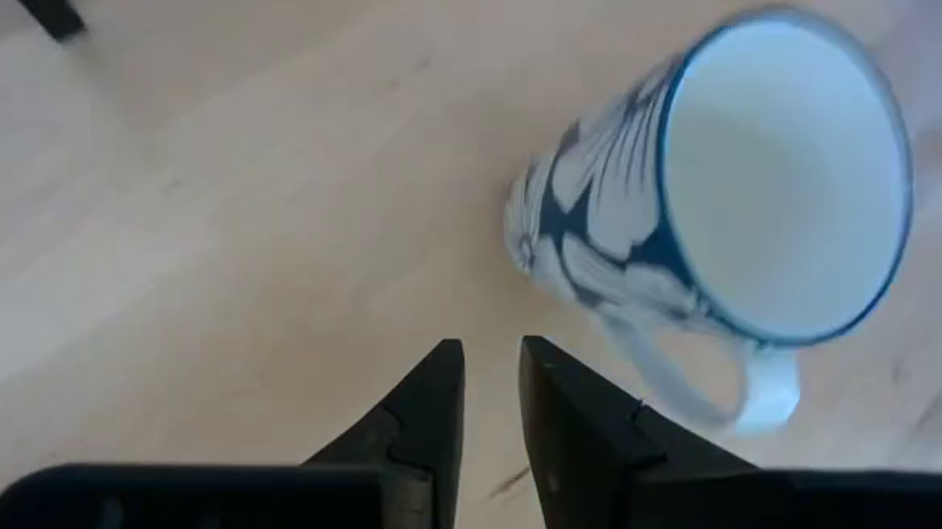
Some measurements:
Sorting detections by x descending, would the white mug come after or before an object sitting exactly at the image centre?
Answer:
Before
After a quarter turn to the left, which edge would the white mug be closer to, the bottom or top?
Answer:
Top
